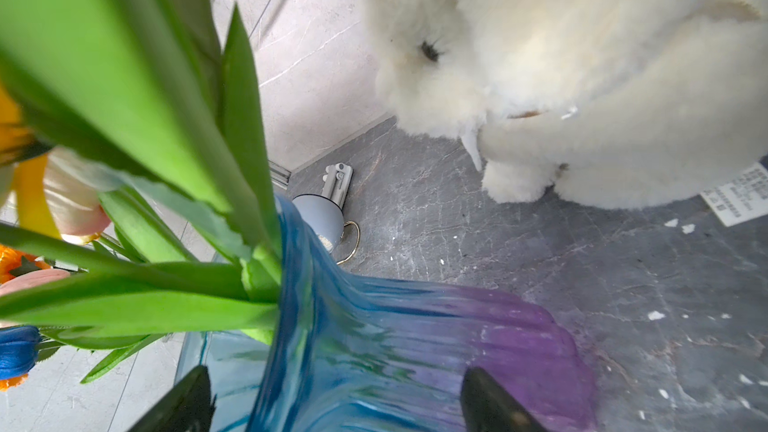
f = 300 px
The axial distance from the jaws to the plush toy near <597, 57> is 4 centimeters.
To center the plush toy near <597, 57> on the tool axis, the gripper moves 8 centimeters right and 8 centimeters up.
